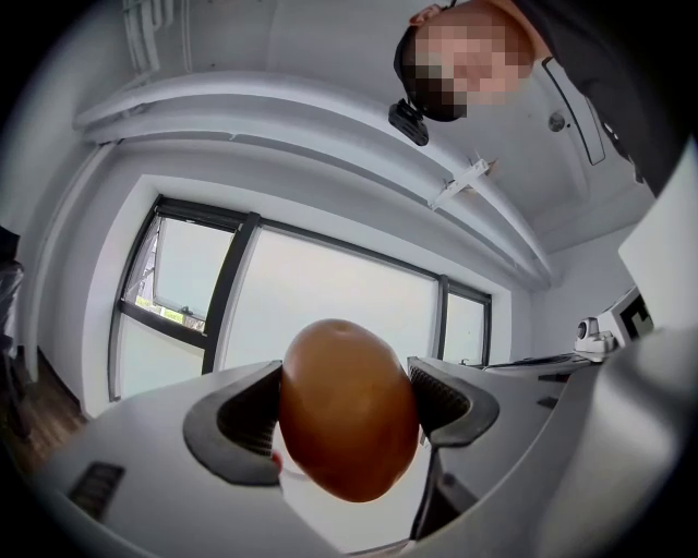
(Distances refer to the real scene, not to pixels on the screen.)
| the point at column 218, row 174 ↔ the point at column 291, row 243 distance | 65 centimeters |
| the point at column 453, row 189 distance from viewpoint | 74 centimeters |
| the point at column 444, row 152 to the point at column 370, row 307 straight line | 106 centimeters |
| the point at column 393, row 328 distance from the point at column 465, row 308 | 89 centimeters |
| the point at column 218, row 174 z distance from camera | 71 centimeters |
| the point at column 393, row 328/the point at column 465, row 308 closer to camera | the point at column 393, row 328 |
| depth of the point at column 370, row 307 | 122 centimeters |
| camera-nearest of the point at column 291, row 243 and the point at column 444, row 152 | the point at column 444, row 152 |
